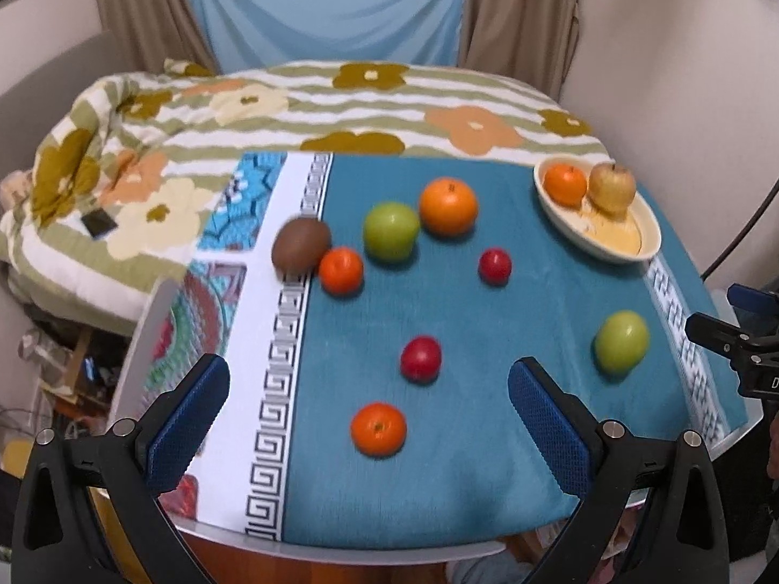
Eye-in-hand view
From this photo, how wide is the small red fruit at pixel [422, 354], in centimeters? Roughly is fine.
3 centimeters
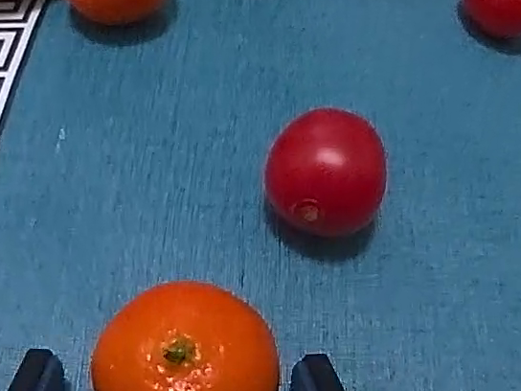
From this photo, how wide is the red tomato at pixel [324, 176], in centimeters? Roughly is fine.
3 centimeters
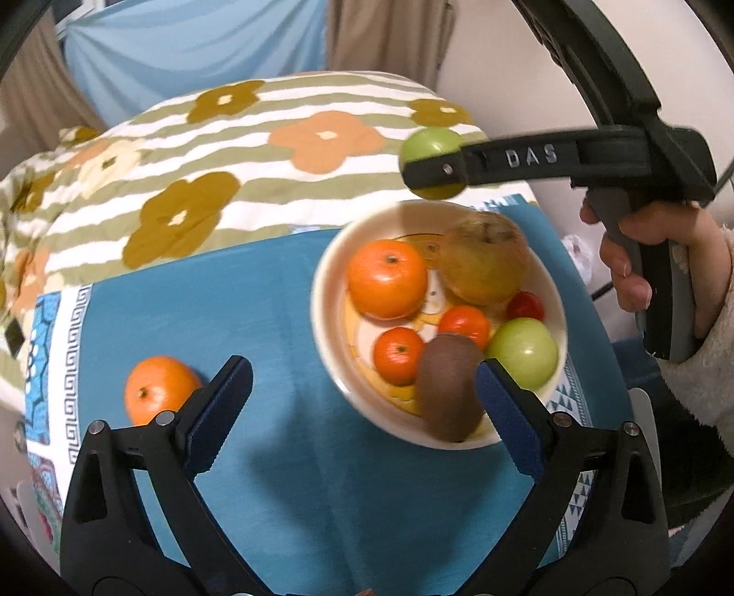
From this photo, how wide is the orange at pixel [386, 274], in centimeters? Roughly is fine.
5 centimeters
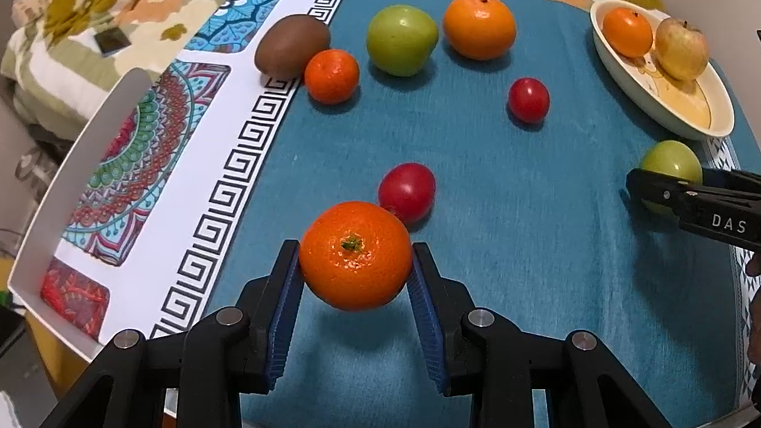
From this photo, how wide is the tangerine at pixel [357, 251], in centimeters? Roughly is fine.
3 centimeters
